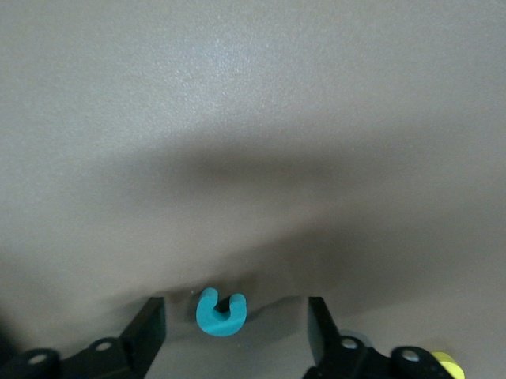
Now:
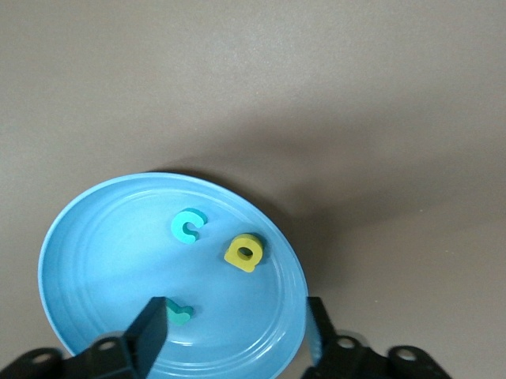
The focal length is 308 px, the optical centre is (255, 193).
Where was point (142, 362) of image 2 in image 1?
on the gripper
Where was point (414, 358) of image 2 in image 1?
on the gripper
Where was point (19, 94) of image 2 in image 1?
out of view
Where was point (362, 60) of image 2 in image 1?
[67, 85]
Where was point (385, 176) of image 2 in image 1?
[130, 247]
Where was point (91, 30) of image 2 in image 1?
out of view
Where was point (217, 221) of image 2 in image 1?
out of view
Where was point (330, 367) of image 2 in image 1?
on the gripper
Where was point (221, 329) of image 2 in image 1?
out of view
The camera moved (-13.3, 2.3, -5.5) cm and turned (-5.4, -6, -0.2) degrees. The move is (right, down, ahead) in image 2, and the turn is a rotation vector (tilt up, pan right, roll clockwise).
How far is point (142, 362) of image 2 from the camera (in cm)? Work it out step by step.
Same point in image 1: it moves with the camera, so can't triangulate
Depth by eye ~ 12.1 cm
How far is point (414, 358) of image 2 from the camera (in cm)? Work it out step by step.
Same point in image 1: it moves with the camera, so can't triangulate
Depth by eye ~ 9.9 cm
